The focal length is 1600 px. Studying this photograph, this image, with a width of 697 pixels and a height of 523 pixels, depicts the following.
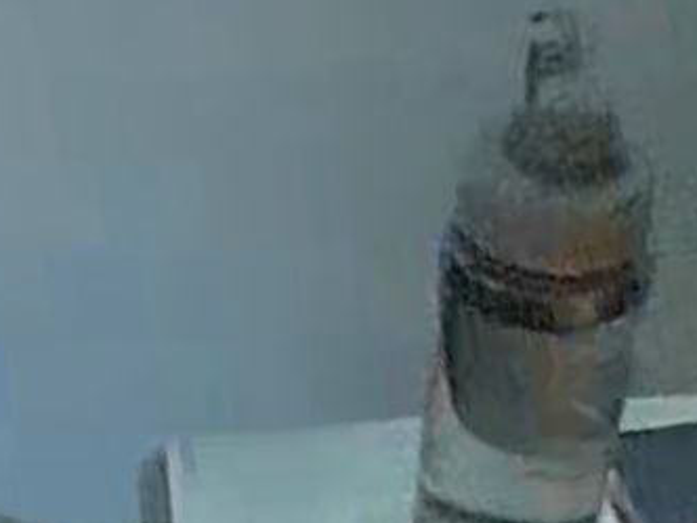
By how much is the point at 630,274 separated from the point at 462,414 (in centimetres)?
15.5

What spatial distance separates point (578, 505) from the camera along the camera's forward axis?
30.09 inches

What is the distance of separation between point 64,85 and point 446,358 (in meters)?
0.236

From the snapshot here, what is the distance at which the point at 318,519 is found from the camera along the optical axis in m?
0.762

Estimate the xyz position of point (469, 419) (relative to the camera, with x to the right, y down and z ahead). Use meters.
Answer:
(0.059, 0.076, 0.775)

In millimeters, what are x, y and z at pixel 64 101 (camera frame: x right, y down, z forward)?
(-145, -81, 821)

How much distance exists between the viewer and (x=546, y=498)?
768 mm

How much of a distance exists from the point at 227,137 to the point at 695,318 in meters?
0.261

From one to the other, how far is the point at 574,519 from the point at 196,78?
27.5cm

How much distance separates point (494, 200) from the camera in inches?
25.92

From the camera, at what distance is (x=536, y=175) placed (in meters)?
0.640

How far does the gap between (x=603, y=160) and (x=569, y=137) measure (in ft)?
0.054

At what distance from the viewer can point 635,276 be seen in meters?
0.653

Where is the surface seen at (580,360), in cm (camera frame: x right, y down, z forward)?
(10.3, 4.4, 70.4)

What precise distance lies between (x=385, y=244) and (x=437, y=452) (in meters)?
0.130

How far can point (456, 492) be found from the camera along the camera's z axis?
77.3 centimetres

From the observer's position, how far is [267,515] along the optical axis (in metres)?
0.777

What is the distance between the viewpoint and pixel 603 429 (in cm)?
74.9

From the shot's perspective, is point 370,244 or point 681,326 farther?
point 681,326
